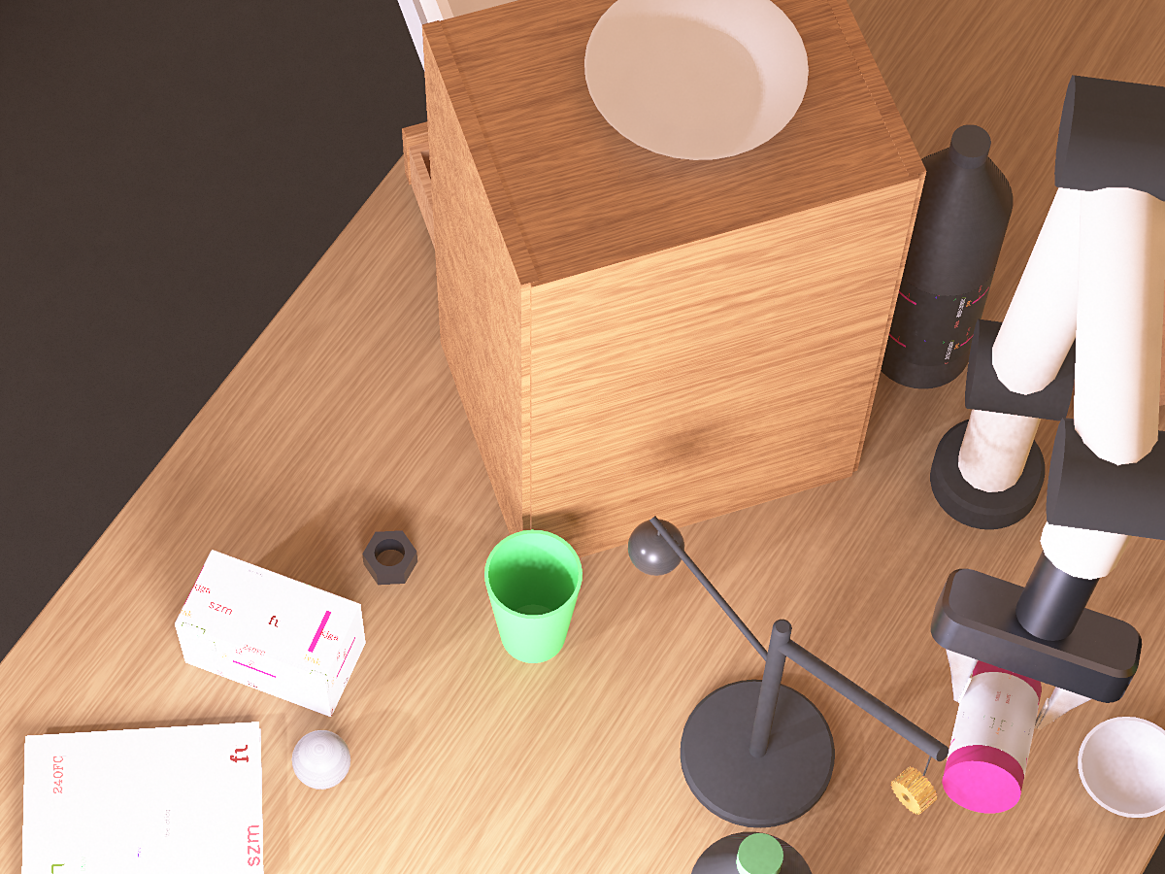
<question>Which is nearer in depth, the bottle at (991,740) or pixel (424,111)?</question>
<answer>bottle at (991,740)</answer>
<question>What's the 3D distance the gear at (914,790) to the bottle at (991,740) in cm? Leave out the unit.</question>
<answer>6</answer>
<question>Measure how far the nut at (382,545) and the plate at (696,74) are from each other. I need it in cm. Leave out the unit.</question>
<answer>53</answer>
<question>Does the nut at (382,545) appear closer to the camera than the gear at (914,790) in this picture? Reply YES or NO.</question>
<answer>NO</answer>
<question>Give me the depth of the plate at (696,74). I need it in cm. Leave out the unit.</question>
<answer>193</answer>
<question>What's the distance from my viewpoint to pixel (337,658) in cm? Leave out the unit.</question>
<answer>214</answer>
